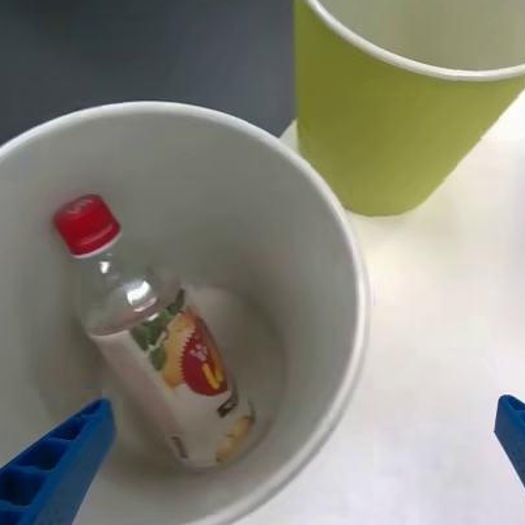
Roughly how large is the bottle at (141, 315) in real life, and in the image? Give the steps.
Actual size ≈ 20.7 cm
Opposite edges: (63, 206), (238, 451)
Size in pixels = √((238 - 63)² + (451 - 206)²) = 301 px
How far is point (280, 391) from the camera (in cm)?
42.2
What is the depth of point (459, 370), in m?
0.471
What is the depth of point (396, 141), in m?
0.383
